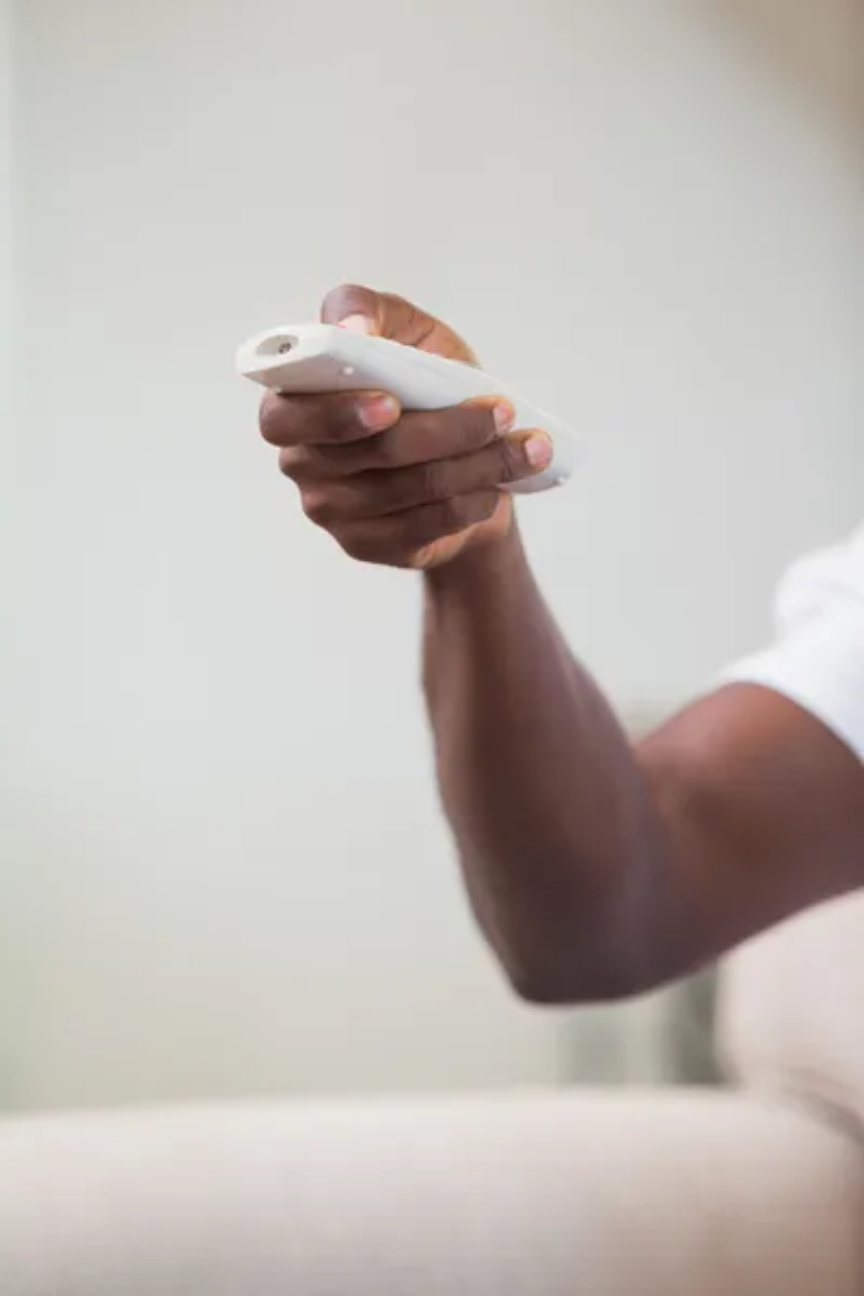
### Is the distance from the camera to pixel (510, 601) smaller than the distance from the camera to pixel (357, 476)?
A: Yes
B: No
B: No

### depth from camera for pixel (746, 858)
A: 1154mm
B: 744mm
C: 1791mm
A: 1154mm

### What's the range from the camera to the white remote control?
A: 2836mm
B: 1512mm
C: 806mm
C: 806mm

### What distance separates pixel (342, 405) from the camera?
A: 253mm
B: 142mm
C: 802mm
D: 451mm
C: 802mm

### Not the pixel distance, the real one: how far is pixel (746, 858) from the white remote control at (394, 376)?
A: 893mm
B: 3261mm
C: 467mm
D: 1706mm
C: 467mm

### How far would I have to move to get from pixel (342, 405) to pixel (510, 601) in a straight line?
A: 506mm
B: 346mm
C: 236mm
C: 236mm

